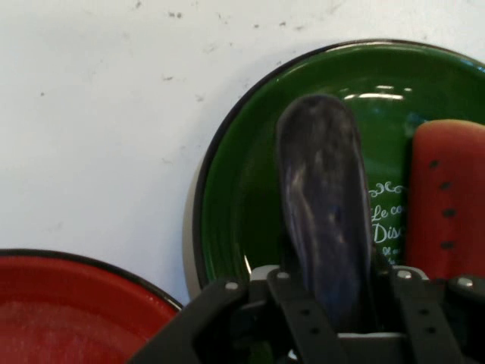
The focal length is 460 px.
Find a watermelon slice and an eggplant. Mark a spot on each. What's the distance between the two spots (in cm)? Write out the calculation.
Watermelon slice: pixel (446, 197), depth: about 25.1 cm
Eggplant: pixel (326, 220), depth: about 16.1 cm
Difference across the image: about 8.1 cm
Depth difference = 25.1 - 16.1 = 9.0 cm
Total distance = sqrt(difference across the image^2 + depth difference^2) = sqrt(8.1^2 + 9.0^2) = 12.1 cm
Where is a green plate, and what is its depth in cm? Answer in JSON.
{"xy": [235, 197], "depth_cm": 25.6}
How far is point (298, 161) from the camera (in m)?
0.169
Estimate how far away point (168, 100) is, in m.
0.290
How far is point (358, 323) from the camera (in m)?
0.150
